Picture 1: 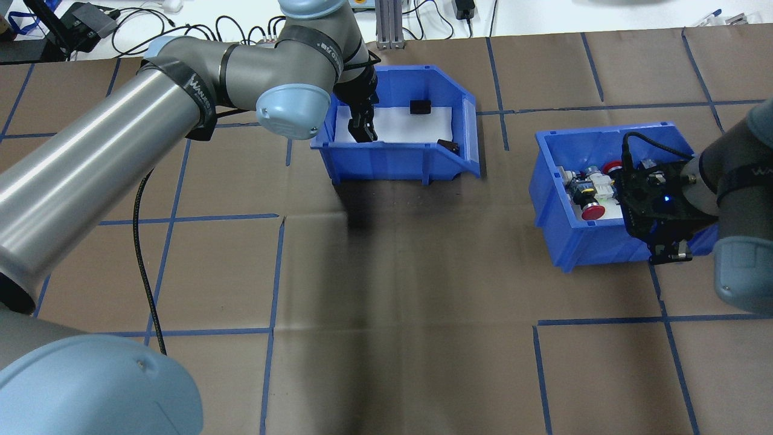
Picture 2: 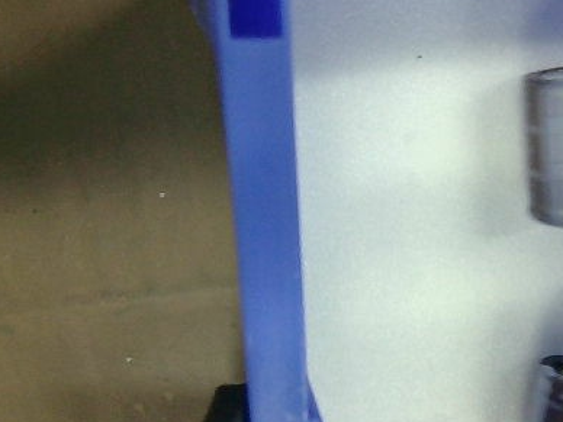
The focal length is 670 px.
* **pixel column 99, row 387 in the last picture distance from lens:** 300 mm
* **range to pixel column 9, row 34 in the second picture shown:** 253 mm
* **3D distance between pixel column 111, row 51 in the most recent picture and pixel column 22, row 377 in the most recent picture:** 143 mm
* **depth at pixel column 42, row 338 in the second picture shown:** 292 mm
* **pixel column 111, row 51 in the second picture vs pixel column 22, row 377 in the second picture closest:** Pixel column 111, row 51 in the second picture
